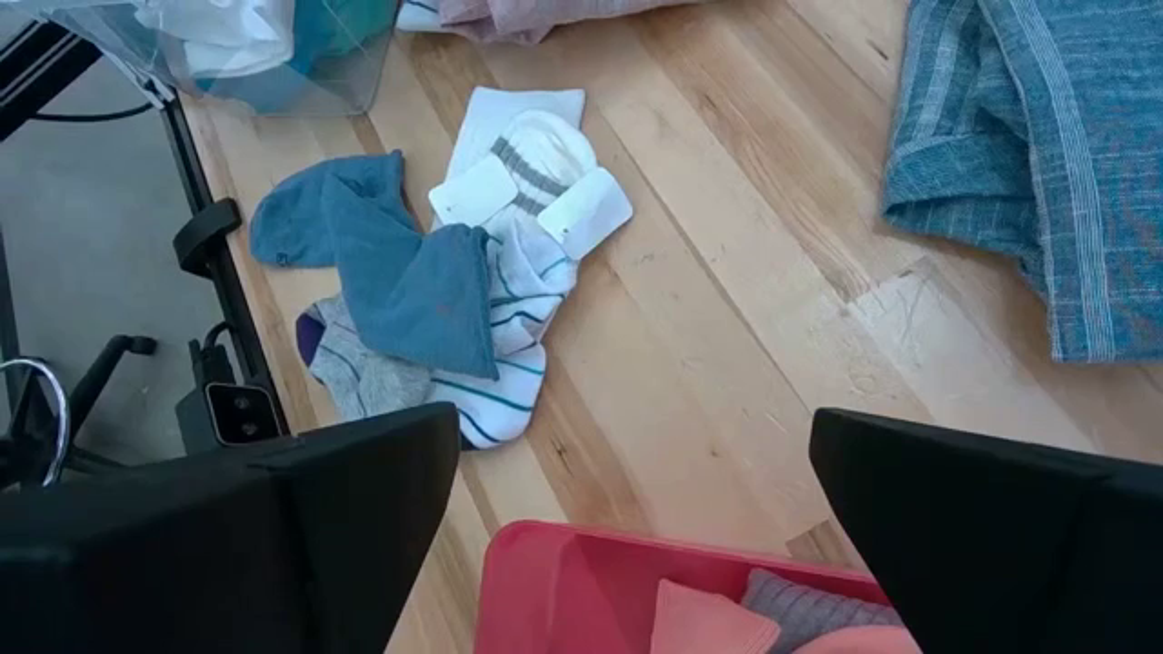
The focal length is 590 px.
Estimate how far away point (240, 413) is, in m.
0.35
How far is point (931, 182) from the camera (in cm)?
26.7
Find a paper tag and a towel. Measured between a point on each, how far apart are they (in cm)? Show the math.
Paper tag: at (478, 191), depth ≈ 36.3 cm
Towel: at (1023, 175), depth ≈ 25.5 cm
Difference across the image ≈ 25.7 cm
Depth difference = 36.3 − 25.5 = 10.8 cm
Straight-line distance = √(difference across the image² + depth difference²) = √(25.7² + 10.8²) = 27.9 cm
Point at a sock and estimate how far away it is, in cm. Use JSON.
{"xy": [377, 384], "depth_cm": 32.5}
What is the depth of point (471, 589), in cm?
31.7
